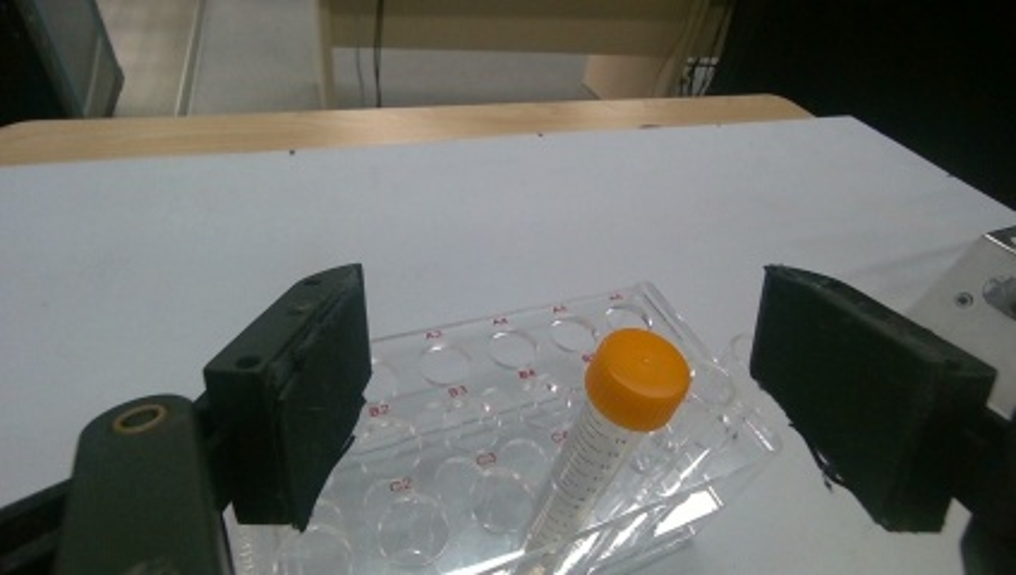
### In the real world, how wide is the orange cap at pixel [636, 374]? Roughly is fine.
20 mm

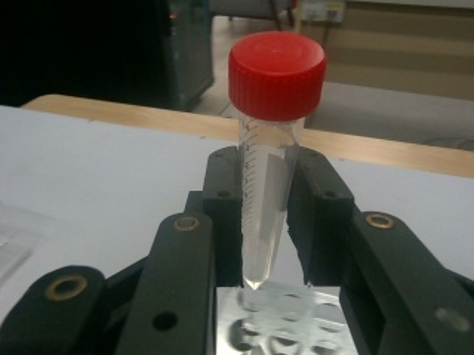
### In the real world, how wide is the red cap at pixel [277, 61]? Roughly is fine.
19 mm

